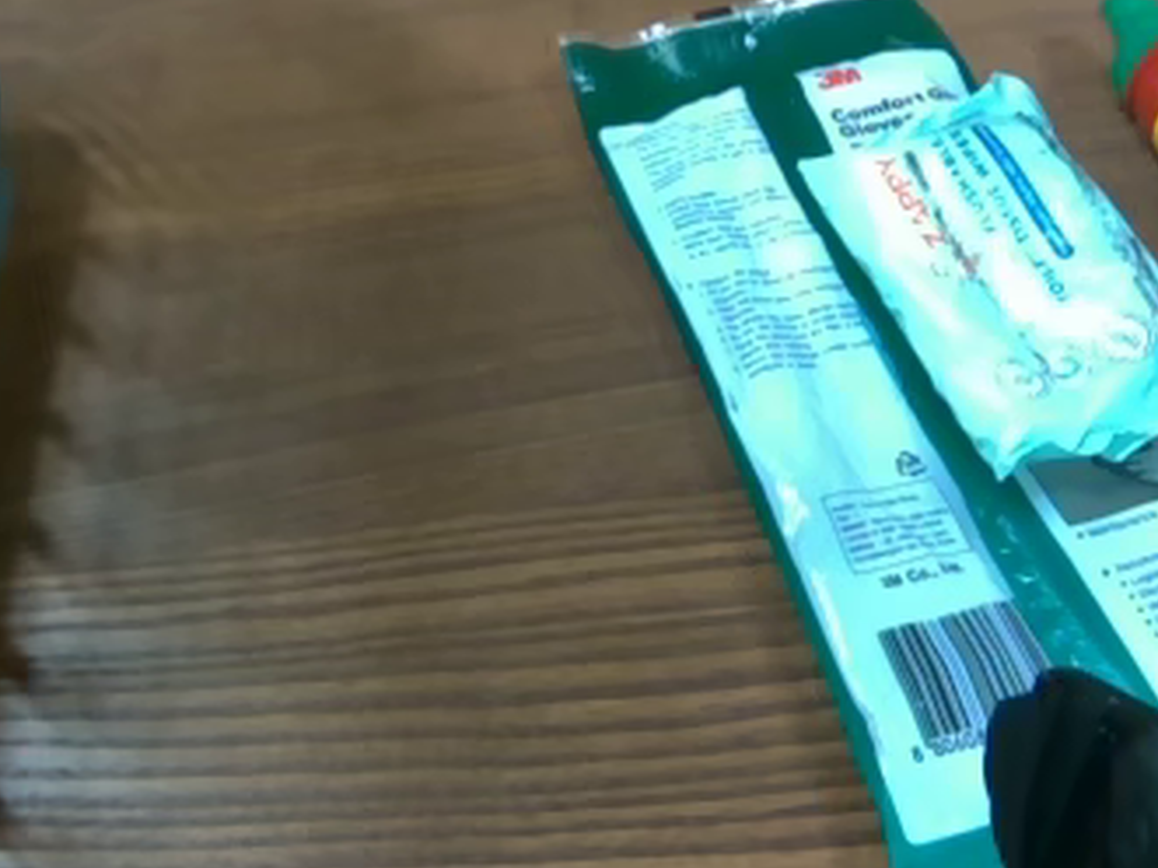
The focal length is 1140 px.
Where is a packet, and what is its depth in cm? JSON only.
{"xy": [1072, 351], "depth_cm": 29.5}
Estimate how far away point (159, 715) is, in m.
0.295
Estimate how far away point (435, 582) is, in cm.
31.1
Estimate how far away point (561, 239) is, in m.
0.378
